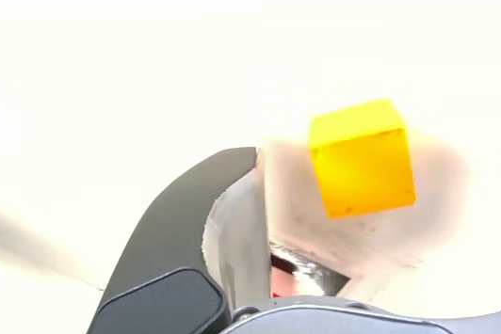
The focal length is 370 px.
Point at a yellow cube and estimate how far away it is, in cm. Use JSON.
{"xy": [357, 143], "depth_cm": 14.7}
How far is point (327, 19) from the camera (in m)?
0.16
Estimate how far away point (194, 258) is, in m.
0.08
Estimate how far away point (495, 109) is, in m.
0.16
